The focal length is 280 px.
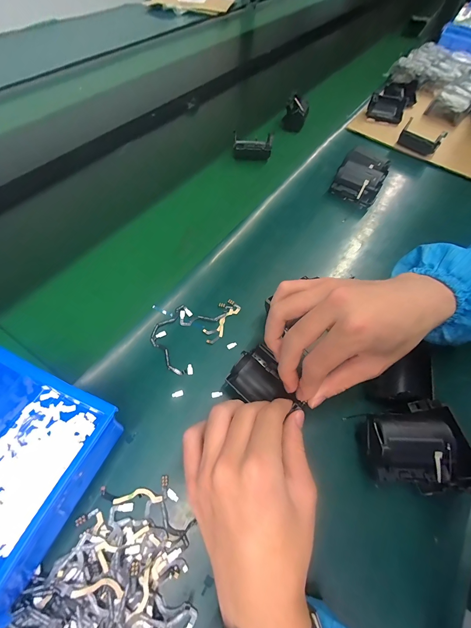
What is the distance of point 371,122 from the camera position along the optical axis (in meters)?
0.558

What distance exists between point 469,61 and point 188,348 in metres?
0.989

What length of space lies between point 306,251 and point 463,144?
542 mm

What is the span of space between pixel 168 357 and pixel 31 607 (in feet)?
0.642

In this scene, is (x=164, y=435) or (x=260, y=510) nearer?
(x=260, y=510)

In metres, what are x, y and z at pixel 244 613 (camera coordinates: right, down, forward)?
(0.005, 0.172, 0.158)

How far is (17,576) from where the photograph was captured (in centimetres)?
19.4

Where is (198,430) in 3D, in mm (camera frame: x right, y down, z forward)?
(-29, 91, 216)

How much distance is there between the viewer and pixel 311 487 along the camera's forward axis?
0.630 ft

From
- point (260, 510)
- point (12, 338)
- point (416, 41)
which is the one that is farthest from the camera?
point (416, 41)

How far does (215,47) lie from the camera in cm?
108.7

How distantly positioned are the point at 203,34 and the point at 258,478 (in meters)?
1.423

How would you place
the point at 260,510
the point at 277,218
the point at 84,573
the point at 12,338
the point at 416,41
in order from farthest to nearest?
the point at 416,41, the point at 277,218, the point at 12,338, the point at 84,573, the point at 260,510

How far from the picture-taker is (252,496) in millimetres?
161

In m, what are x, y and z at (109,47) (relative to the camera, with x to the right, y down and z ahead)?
(-0.421, -0.893, 0.922)

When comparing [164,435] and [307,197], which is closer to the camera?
[164,435]

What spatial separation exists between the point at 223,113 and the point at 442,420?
125.9cm

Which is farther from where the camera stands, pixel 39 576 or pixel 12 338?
pixel 12 338

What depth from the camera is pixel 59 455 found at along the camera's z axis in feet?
0.755

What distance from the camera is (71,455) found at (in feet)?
0.757

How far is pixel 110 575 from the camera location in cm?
19.6

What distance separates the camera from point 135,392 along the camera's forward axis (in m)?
0.263

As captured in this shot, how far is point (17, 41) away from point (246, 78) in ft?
2.326
